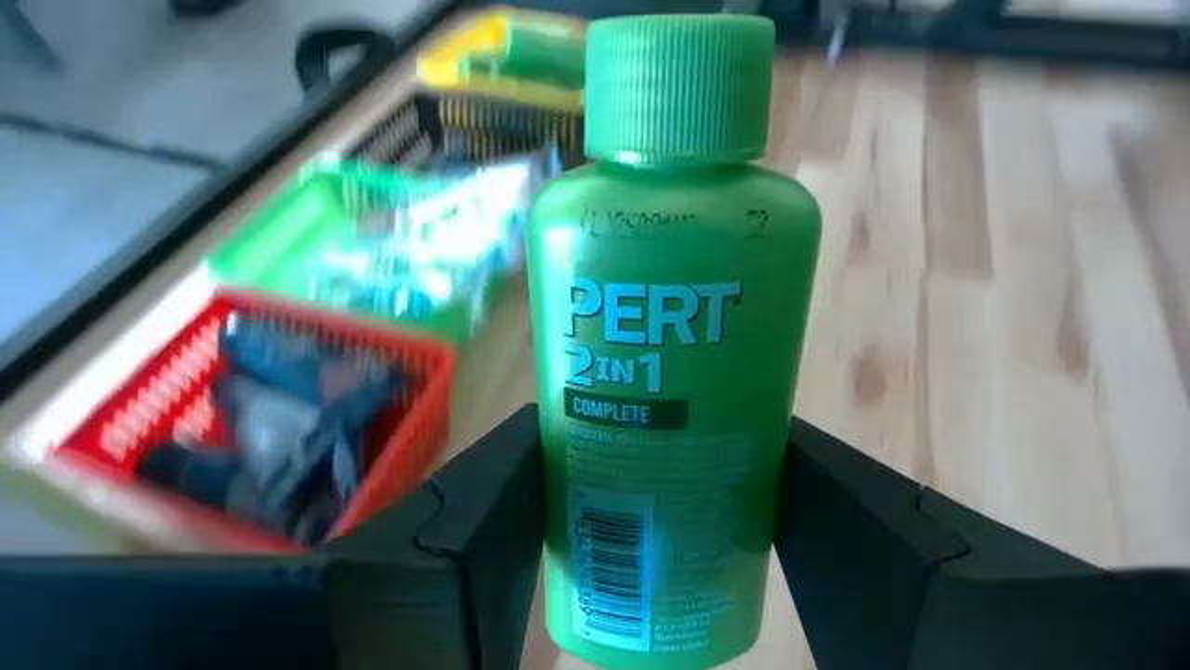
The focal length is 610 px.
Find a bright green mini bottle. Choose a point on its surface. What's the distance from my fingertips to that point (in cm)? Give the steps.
Where the fingertips would meet: pixel (655, 446), depth ≈ 11.0 cm
Bright green mini bottle: pixel (674, 354), depth ≈ 7.6 cm
Ahead = object depth − fingertip depth = 7.6 − 11.0 = -3.4 cm
Right of the fingertips ≈ -0.1 cm
Down from the fingertips ≈ -1.7 cm
Straight-line distance = √(ahead² + right² + down²) = √((-3.4)² + (-0.1)² + (-1.7)²) = 3.8 cm
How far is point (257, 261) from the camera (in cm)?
36.3
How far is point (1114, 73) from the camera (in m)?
0.540
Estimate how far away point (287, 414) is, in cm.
28.6
